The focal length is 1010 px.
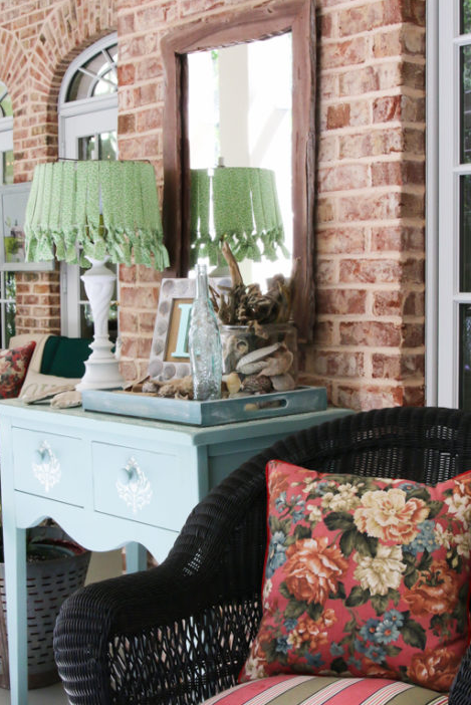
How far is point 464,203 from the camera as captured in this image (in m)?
2.50

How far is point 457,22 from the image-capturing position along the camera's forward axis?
2.48 m

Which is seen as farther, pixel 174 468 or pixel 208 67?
pixel 208 67

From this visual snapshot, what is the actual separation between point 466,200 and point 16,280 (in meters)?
5.10

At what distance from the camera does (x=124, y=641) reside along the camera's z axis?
1.75 meters

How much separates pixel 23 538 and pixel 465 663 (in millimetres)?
1838

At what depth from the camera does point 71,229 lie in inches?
110

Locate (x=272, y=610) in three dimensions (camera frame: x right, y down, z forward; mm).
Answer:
(70, 487, 1887)

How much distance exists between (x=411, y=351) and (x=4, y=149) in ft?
18.1

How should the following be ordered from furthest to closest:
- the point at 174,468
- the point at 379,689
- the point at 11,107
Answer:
the point at 11,107 → the point at 174,468 → the point at 379,689

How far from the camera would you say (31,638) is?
3211mm

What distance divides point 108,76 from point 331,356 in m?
4.10

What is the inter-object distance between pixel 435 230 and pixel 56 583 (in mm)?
1651

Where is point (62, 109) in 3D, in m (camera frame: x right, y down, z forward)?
(-1.14, -1.59, 6.68)

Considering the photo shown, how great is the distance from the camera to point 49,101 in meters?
6.69

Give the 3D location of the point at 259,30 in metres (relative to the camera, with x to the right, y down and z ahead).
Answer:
(0.07, -0.89, 2.81)

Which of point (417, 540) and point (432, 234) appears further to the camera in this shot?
point (432, 234)

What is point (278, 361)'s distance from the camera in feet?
8.51

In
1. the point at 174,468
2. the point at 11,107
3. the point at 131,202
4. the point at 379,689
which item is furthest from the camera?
the point at 11,107

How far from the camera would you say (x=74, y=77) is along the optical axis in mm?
6606

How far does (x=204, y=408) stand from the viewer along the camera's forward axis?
2.38 meters

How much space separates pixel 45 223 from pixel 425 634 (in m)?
1.62

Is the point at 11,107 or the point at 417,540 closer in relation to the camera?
the point at 417,540
